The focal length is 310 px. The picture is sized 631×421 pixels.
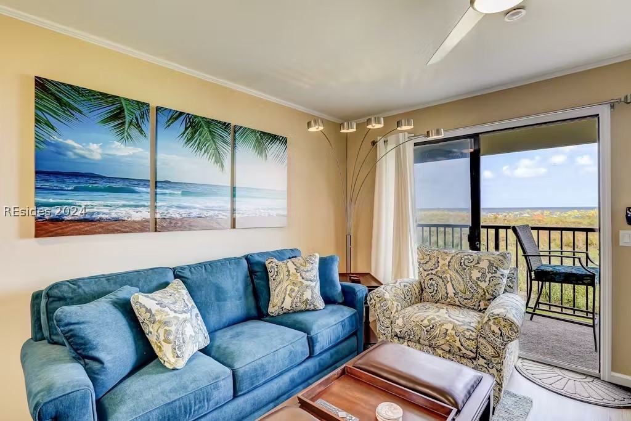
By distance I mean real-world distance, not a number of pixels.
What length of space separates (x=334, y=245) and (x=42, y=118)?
3.10 metres

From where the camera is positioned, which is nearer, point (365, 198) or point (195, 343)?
point (195, 343)

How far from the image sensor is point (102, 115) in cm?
210

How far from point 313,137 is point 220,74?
1.40 m

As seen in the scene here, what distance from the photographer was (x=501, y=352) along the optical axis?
6.53 ft

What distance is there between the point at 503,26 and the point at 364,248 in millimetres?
2804

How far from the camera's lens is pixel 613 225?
8.05 feet

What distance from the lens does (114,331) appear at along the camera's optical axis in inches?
61.2

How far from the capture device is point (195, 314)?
1906 millimetres

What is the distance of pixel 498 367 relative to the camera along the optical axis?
1.99 m

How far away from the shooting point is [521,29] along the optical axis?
205cm

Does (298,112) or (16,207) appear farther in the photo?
(298,112)

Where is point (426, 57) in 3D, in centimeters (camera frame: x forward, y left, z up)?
(242, -87, 121)

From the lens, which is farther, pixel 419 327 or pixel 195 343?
pixel 419 327

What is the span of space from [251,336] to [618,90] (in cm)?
338

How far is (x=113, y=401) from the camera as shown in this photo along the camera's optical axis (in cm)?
137

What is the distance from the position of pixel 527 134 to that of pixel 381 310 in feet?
10.5

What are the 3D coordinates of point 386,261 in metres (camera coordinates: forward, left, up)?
(3.81, -0.87, -0.63)

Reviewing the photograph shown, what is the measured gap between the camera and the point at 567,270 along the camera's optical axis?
3.16 m

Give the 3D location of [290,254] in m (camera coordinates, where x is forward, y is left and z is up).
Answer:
(3.01, 0.24, -0.43)

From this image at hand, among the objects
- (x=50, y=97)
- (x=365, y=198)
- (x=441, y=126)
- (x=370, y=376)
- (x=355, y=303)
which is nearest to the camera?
(x=370, y=376)

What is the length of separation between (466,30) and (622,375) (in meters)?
2.89

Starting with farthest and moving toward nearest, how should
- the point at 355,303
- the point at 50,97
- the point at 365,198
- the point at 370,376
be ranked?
the point at 365,198, the point at 355,303, the point at 50,97, the point at 370,376
